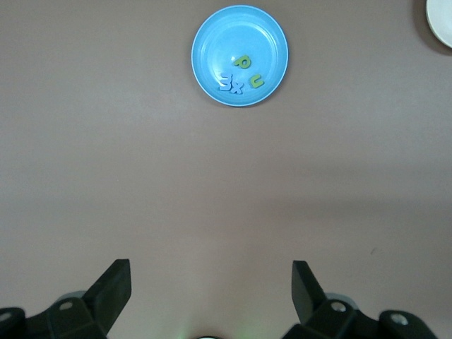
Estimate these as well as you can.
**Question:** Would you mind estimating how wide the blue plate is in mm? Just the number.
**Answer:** 198

